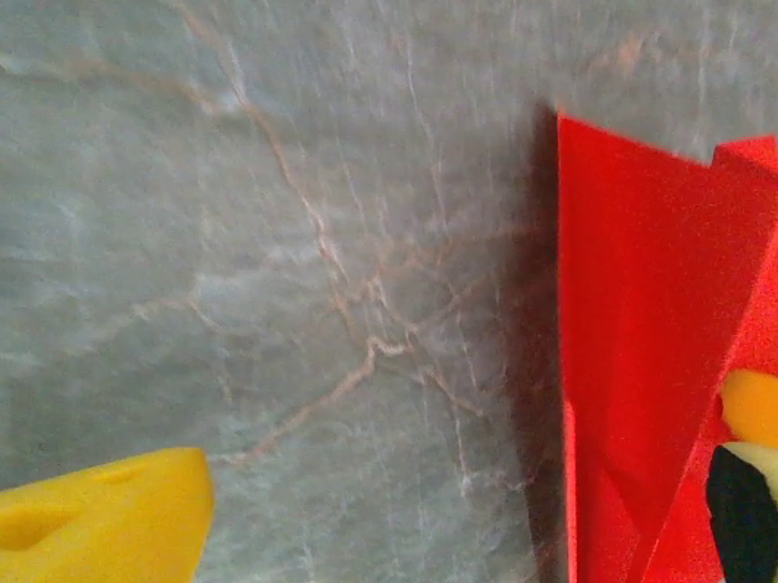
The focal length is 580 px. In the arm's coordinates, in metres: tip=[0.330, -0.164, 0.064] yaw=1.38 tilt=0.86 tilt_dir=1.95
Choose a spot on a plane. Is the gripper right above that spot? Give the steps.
Plane: pixel (646, 348)
Spot straight below the gripper: (295, 411)
Offset right in the image ~ 0.081 m
Offset up in the image ~ 0.008 m
Image right, in the arm's axes = (cos(yaw), sin(yaw)) = (cos(1.38), sin(1.38)) = (0.190, 0.982)
Image up, in the arm's axes = (-sin(yaw), cos(yaw)) = (-0.982, 0.190)
Move = offset right * image right + offset up * image up = 0.081 * (0.190, 0.982) + 0.008 * (-0.982, 0.190) = (0.008, 0.081) m
Target = tip + move = (0.330, -0.164) + (0.008, 0.081) = (0.338, -0.083) m
Length of the move = sqrt(0.008**2 + 0.081**2) = 0.081 m
Lined up (within 0.02 m)? 0.081 >= 0.02, so no
